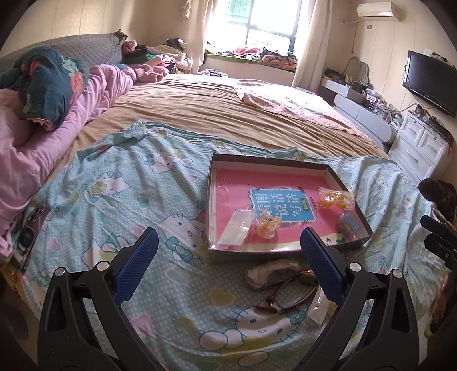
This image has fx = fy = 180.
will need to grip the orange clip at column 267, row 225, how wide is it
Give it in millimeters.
roughly 32 mm
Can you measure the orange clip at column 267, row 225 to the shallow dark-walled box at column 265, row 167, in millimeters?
Around 176 mm, point to point.
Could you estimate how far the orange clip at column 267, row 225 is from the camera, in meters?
About 0.253 m.
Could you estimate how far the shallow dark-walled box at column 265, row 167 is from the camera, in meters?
About 0.396 m.
